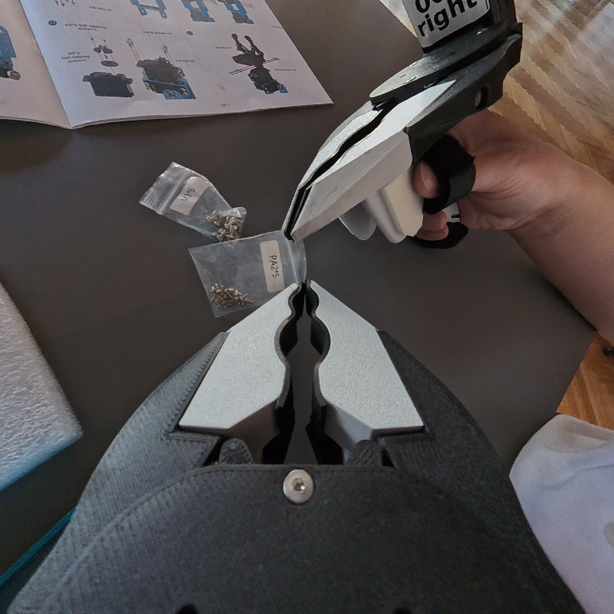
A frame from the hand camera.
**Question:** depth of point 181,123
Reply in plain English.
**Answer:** That's 191 millimetres.

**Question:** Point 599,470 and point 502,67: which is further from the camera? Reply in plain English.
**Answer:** Point 599,470 sits farther back.

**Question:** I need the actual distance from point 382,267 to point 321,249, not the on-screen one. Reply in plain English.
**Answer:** Somewhere around 49 millimetres.

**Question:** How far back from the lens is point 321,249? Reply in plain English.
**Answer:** The camera is 187 millimetres from point 321,249.

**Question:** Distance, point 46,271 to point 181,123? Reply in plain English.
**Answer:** Approximately 136 millimetres.

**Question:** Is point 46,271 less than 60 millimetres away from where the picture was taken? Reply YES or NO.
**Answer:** NO

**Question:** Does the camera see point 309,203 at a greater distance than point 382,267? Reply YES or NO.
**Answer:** NO

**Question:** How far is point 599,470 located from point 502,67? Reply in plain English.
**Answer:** About 219 millimetres, straight-line.

